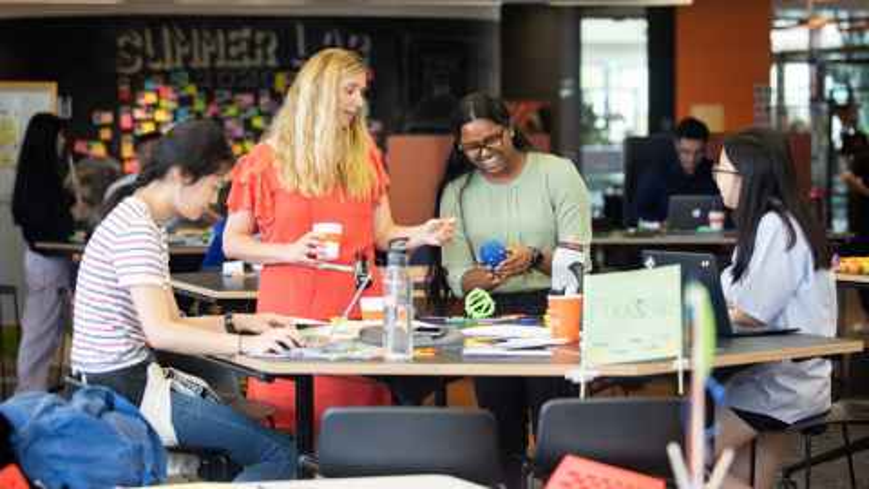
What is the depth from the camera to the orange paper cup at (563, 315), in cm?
425.4
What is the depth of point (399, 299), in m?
4.04
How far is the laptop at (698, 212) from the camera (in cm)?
929.7
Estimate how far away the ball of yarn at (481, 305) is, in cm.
483.2
